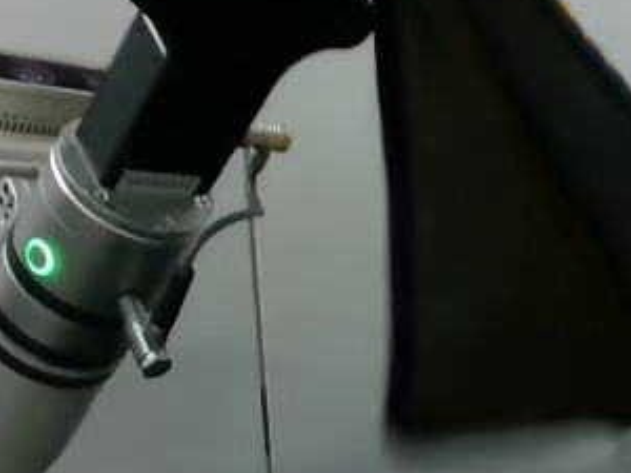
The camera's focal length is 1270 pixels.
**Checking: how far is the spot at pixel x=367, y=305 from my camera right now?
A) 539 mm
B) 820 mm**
B) 820 mm

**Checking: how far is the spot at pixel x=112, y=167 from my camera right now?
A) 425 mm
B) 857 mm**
A) 425 mm

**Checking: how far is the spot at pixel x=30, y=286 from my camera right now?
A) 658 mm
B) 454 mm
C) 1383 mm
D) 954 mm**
B) 454 mm

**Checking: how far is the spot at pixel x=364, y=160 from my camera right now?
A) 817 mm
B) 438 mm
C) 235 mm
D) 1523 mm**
A) 817 mm

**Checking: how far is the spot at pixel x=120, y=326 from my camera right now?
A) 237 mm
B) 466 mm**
B) 466 mm

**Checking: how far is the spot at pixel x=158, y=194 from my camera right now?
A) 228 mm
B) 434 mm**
B) 434 mm

